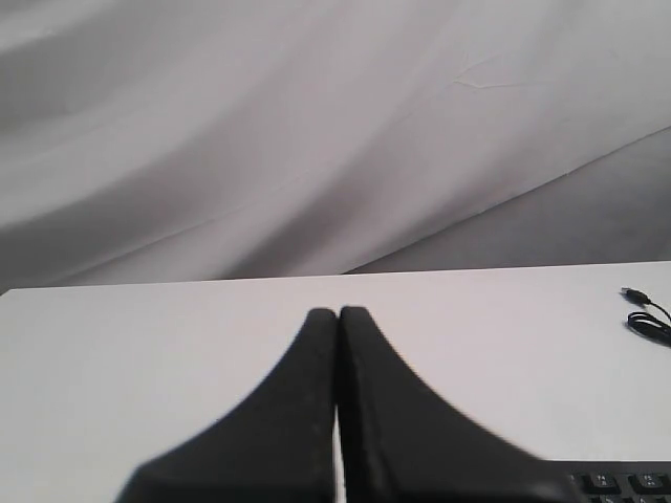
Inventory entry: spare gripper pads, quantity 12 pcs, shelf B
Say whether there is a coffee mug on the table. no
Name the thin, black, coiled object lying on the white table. a cable
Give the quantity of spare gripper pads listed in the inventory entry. 12 pcs
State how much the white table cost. can't tell from the photo
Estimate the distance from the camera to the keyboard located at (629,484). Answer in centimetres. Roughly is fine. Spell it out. Twenty-three centimetres.
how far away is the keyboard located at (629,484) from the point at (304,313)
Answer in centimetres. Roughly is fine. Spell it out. Thirty-one centimetres.
